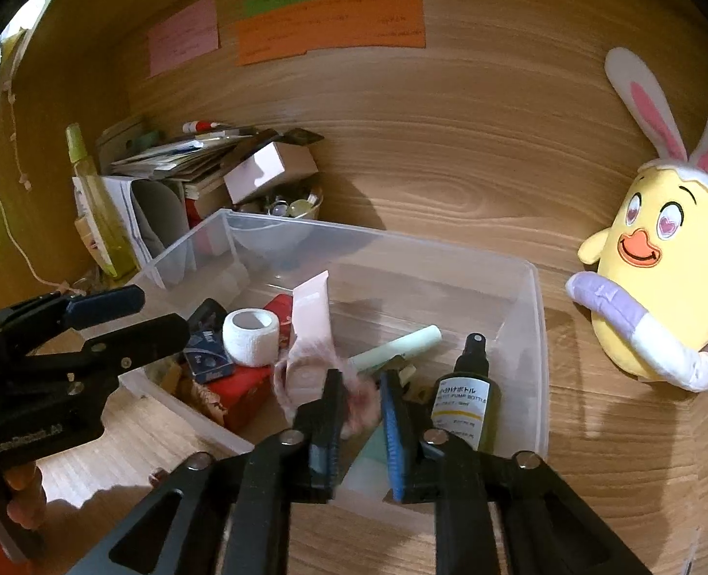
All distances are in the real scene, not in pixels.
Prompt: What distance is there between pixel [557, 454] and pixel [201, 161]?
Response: Around 380 mm.

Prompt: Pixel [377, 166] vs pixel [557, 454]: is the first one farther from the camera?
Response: Yes.

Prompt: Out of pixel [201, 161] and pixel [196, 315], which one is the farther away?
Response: Pixel [201, 161].

